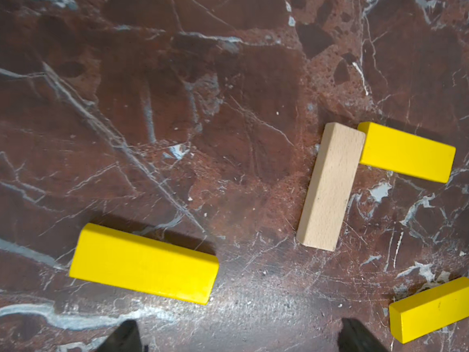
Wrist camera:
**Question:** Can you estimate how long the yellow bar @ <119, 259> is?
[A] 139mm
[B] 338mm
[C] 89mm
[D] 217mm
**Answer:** C

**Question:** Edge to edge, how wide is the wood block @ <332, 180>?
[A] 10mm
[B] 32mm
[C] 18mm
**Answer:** B

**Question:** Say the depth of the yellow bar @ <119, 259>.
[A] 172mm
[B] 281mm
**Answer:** A

